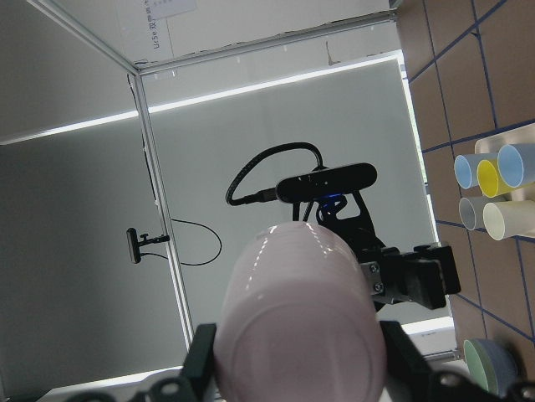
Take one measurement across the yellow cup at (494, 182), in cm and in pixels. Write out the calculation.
True size ≈ 7.5 cm
Edge pixels: (484, 160), (501, 195)
Apparent size = √((501 − 484)² + (195 − 160)²) = 39 px
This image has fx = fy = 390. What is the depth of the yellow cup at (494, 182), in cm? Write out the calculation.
Depth = focal length × true size / apparent size = 390 × 7.5 / 39 = 75.0 cm
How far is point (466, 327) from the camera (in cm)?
125.0
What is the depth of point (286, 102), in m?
2.449
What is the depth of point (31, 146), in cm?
250.6
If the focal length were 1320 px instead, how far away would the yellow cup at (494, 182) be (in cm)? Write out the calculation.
Depth = focal length × true size / apparent size = 1320 × 7.5 / 39 = 253.8 cm
